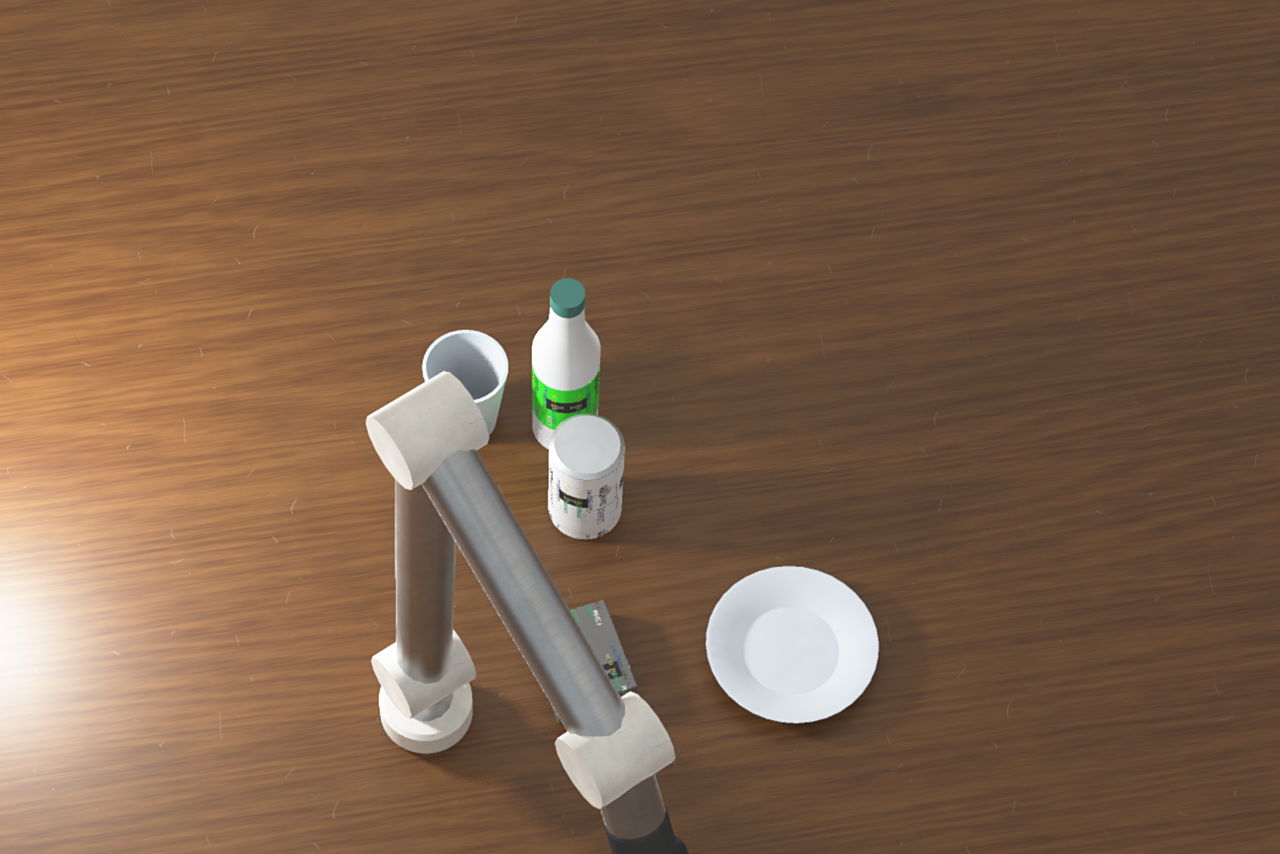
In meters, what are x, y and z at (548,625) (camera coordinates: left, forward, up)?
(0.067, 2.353, -0.145)

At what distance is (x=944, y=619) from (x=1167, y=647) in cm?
20.0

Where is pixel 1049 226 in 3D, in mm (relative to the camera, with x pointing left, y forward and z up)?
(-392, 3093, 192)

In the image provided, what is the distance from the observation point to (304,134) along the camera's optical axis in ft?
10.23

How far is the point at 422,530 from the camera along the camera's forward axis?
2438mm

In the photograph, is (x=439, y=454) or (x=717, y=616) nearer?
(x=439, y=454)

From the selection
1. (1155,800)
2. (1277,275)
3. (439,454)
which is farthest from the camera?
(1277,275)

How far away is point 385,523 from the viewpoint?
114.79 inches

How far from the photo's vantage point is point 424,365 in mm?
2887

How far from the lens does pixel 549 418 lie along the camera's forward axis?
114.46 inches

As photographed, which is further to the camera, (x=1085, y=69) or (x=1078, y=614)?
(x=1085, y=69)

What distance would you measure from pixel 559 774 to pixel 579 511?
0.23 m

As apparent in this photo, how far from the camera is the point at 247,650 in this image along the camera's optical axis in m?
2.85

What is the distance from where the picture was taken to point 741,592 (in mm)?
2876

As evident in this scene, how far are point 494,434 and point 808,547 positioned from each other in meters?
0.31

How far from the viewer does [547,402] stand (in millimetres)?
2884

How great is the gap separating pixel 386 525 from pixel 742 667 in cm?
34.8
